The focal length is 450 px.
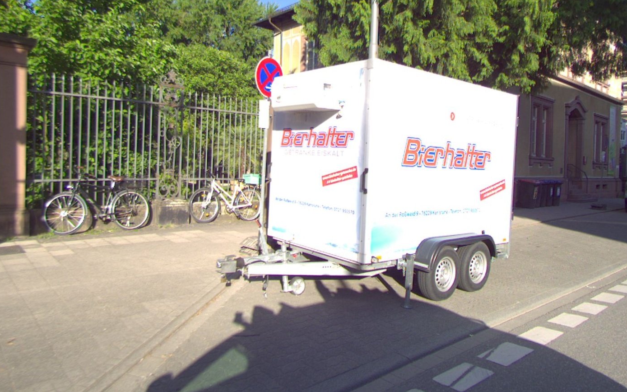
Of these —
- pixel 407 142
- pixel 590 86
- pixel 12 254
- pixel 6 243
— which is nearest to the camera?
pixel 407 142

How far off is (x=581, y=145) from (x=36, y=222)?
83.0 ft

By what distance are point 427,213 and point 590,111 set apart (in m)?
23.8

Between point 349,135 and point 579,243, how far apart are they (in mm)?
7148

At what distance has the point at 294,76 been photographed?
4914 millimetres

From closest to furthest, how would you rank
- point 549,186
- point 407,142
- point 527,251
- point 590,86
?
point 407,142, point 527,251, point 549,186, point 590,86

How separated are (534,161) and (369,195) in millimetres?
17267

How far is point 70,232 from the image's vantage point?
737cm

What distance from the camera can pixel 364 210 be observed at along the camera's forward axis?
4686mm

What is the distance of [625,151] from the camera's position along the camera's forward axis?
3099 cm

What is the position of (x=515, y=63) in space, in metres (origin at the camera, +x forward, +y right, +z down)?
(13.49, 6.03, -3.85)

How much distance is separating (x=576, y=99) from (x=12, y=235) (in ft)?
79.2

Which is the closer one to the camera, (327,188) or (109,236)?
(327,188)

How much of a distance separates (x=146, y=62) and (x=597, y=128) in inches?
990

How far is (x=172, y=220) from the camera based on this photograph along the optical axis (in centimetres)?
879

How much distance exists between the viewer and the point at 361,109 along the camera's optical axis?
4692 millimetres

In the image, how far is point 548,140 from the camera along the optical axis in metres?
21.1

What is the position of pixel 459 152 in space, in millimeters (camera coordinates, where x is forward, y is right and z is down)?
(5603, 1800, -527)

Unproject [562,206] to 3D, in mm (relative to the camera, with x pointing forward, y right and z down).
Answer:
(17711, 9549, 368)

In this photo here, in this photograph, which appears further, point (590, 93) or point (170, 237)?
point (590, 93)

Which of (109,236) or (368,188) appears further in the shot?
(109,236)

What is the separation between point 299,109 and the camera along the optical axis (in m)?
5.39

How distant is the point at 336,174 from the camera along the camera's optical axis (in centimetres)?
500
